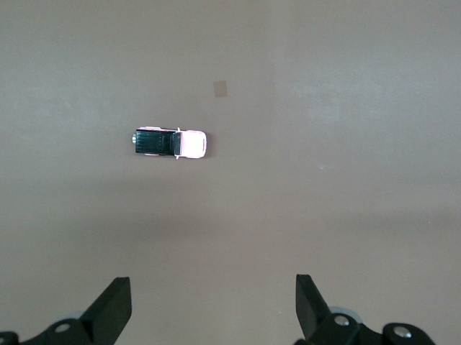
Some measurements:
the pink jeep toy at (170, 144) left/right from fingers:
left: 0.102 m
Camera frame vertical offset sign from the tool axis for the pink jeep toy at (170, 144):
up
fingertip approach distance the pink jeep toy at (170, 144):
0.344 m
